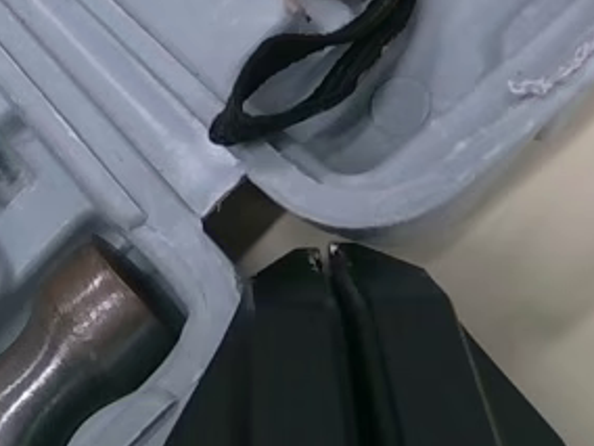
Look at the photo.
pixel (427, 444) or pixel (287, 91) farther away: pixel (287, 91)
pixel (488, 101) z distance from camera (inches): 3.6
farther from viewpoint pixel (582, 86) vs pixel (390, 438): pixel (582, 86)
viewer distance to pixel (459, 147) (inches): 3.5
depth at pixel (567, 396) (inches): 3.7
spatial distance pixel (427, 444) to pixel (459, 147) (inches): 1.4
